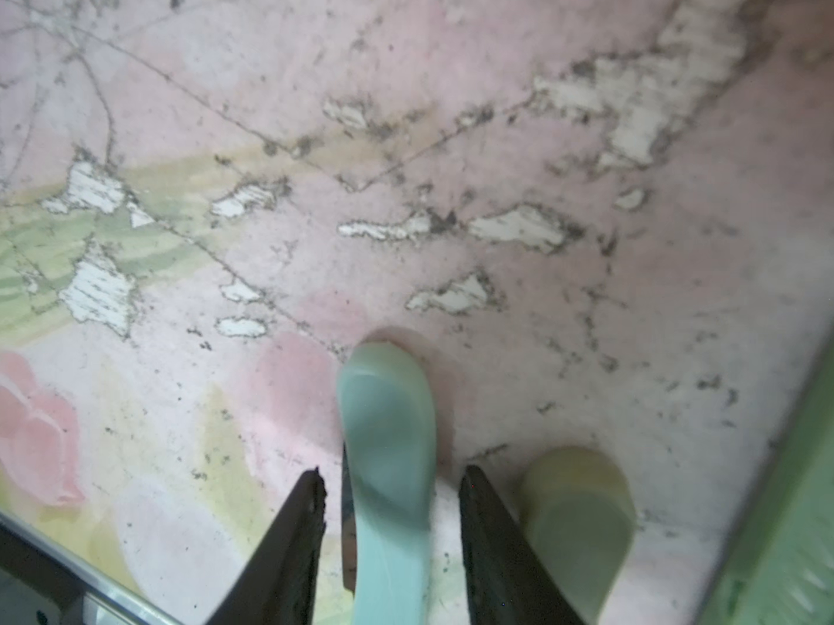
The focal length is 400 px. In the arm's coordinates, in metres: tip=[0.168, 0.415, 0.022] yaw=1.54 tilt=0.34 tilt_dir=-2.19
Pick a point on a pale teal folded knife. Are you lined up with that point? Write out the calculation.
Pale teal folded knife: at (387, 409)
Spot straight below the gripper: (389, 491)
Offset right in the image: about 0.000 m
Offset up in the image: about 0.023 m
Image right, in the arm's axes = (cos(yaw), sin(yaw)) = (cos(1.54), sin(1.54)) = (0.031, 1.000)
Image up, in the arm's axes = (-sin(yaw), cos(yaw)) = (-1.000, 0.031)
Move = offset right * image right + offset up * image up = 0.000 * (0.031, 1.000) + 0.023 * (-1.000, 0.031) = (-0.023, 0.001) m
Goal = tip + move = (0.168, 0.415) + (-0.023, 0.001) = (0.145, 0.416) m
Distance to move = sqrt((-0.023)^2 + 0.001^2) = 0.023 m
Lined up (within 0.02 m)? 0.023 >= 0.02, so no
